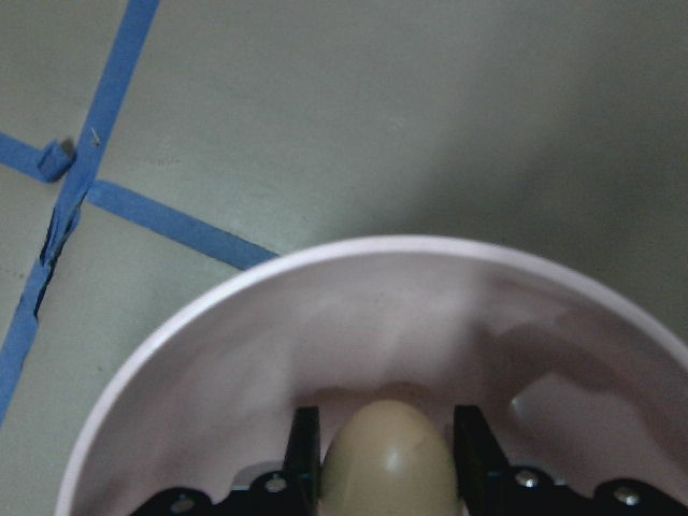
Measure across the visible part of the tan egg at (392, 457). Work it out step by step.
True span ≈ 3.5 cm
Opposite edges: (327, 457), (453, 457)
Span in the image = 453 - 327 = 126 px
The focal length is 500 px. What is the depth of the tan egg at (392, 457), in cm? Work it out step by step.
Depth = focal length · true span / span in the image = 500 · 3.5 / 126 = 13.9 cm
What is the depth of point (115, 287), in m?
0.176
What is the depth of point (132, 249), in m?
0.174
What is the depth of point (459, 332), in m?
0.149
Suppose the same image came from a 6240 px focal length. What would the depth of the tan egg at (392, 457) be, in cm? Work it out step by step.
Depth = focal length · true span / span in the image = 6240 · 3.5 / 126 = 173.3 cm
